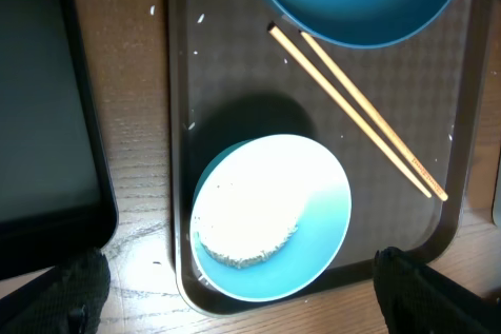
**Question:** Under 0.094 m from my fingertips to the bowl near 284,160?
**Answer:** No.

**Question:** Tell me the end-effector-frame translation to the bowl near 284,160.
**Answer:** 0.035 m to the right; 0.056 m down; 0.164 m forward.

